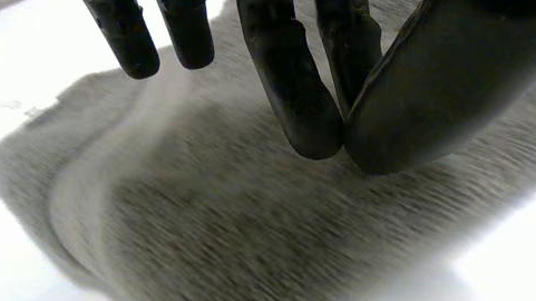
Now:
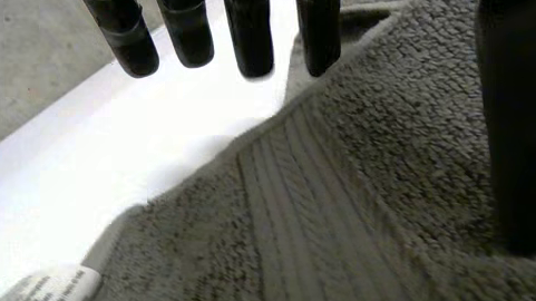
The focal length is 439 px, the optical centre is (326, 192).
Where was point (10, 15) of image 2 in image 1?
out of view
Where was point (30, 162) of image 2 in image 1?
[44, 24]
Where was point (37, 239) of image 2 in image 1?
[38, 81]
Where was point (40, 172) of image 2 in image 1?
[50, 34]
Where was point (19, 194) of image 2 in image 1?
[31, 47]
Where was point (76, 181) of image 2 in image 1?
[73, 48]
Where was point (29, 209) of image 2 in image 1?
[36, 59]
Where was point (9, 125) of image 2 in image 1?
out of view
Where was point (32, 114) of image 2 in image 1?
out of view
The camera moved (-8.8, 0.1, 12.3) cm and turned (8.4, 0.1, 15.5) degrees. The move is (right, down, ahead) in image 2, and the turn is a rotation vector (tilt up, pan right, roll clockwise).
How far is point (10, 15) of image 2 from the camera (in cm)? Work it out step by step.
Same point in image 1: out of view, so can't triangulate
Depth: about 43.9 cm
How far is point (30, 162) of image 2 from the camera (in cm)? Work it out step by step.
Same point in image 1: (44, 24)
Lens distortion: small
Corrected for the turn = (44, 24) rotated by (-8.4, -0.1, -15.5) degrees = (27, 171)
Parallax in y = 171 - 162 = 9 px, too small to triangulate
Depth: about 36.8 cm
